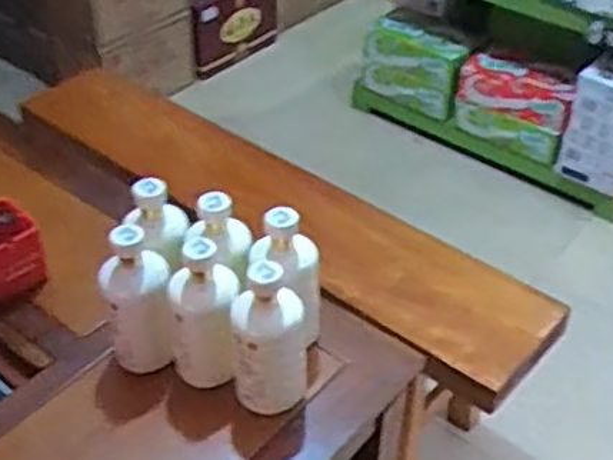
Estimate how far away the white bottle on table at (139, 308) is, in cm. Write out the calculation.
Edge pixels: (131, 224), (137, 374)
Real size ~ 17.6 cm
Apparent size = sqrt((137 - 131)**2 + (374 - 224)**2) = 150 px
Focal length ~ 810 px
Distance from the camera = focal length * real size / apparent size = 810 * 17.6 / 150 = 95.0 cm
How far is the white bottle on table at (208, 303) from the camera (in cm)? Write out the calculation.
Edge pixels: (208, 238), (195, 387)
Real size ~ 17.0 cm
Apparent size = sqrt((208 - 195)**2 + (387 - 238)**2) = 150 px
Distance from the camera = focal length * real size / apparent size = 810 * 17.0 / 150 = 91.8 cm
